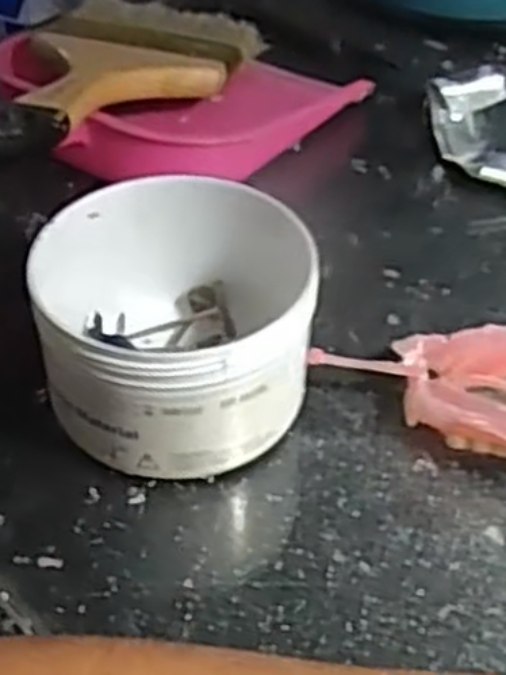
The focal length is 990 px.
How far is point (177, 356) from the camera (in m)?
0.31
